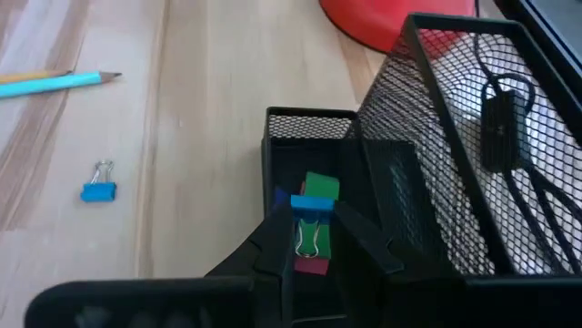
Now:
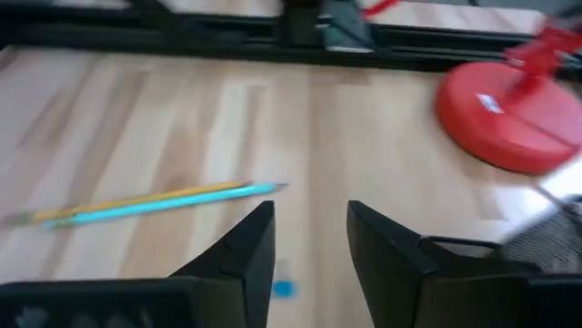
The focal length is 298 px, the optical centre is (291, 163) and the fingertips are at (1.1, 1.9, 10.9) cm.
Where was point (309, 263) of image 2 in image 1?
[137, 163]
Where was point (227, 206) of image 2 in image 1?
[34, 102]
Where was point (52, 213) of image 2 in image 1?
out of view
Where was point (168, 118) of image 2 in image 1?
out of view
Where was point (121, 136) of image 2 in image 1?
out of view
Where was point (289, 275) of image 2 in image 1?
[111, 177]
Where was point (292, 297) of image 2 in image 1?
[112, 200]
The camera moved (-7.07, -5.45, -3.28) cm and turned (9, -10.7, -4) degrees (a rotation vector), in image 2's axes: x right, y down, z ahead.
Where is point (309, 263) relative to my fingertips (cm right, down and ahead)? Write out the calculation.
In image 1: (137, 163)
Lens distortion: small
Without the rotation = (137, 163) rotated by (-9, 10.7, 4) degrees = (200, 200)
Disparity in x = 200 - 309 = -109 px
Pixels from centre = 200 - 291 = -91 px
Depth = (focal length × move right - pixels from centre × move ahead) / disparity = (298 × (-7.07) - (-91) × (-3.28)) / (-109) = (-2106.86 - 298.48) / (-109) = -2405.34 / (-109) = 22.1 cm
Right of the camera = (x - centre x) × depth / focal length = (309 - 291) × 22.1 / 298 = 1.3 cm
Down from the camera = (y - centre y) × depth / focal length = (263 - 163) × 22.1 / 298 = 7.4 cm
From the fingertips = (right, down, depth) - fingertips = (1.3, 7.4, 22.1) - (1.1, 1.9, 10.9) = (0.2, 5.5, 11.2) cm
Between the fingers? no
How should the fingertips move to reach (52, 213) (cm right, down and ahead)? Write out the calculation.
In image 1: out of view, so can't triangulate
Depth by eye ≈ 23.5 cm
Right of the camera ≈ -19.2 cm
Down from the camera ≈ 4.0 cm
From the fingertips = (right, down, depth) - fingertips = (-19.2, 4.0, 23.5) - (1.1, 1.9, 10.9) = (-20.3, 2.1, 12.6) cm
Between the fingers? no
